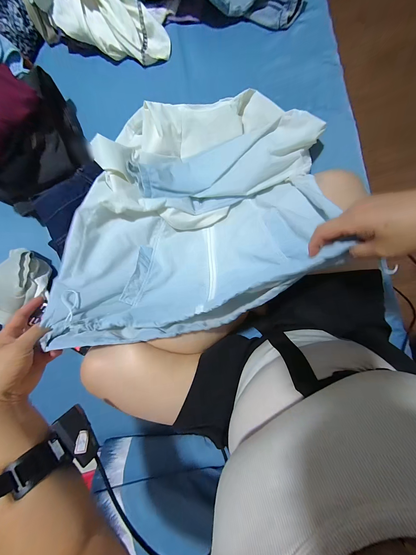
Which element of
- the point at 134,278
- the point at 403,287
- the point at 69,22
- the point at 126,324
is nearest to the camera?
the point at 126,324

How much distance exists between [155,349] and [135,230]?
257mm

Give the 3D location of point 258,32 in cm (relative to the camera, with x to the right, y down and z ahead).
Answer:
(11.8, -57.1, 48.4)

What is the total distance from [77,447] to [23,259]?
447 mm

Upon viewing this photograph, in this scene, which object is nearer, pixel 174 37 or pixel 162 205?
pixel 162 205

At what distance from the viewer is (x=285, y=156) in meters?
0.44

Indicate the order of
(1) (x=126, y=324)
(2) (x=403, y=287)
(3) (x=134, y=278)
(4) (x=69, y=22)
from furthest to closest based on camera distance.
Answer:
(2) (x=403, y=287), (4) (x=69, y=22), (3) (x=134, y=278), (1) (x=126, y=324)

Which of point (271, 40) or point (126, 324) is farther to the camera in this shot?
point (271, 40)

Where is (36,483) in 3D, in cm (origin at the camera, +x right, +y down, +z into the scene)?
(-19.5, 23.4, 23.5)

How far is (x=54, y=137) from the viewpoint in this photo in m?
0.46

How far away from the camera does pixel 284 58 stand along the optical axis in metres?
0.49

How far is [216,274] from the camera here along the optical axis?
451 mm

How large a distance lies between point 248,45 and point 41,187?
0.59 meters

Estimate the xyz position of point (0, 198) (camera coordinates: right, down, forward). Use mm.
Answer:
(-488, -185, 488)

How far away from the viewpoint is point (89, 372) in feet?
1.16

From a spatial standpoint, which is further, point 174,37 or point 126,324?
point 174,37

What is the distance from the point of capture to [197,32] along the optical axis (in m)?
0.50

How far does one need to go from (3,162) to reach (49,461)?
1.859 feet

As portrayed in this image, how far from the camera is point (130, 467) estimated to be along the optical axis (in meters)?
0.49

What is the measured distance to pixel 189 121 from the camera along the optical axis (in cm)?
47.8

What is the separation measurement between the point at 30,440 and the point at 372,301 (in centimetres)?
55.3

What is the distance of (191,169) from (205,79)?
0.770 ft

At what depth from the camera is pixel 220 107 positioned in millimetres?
459
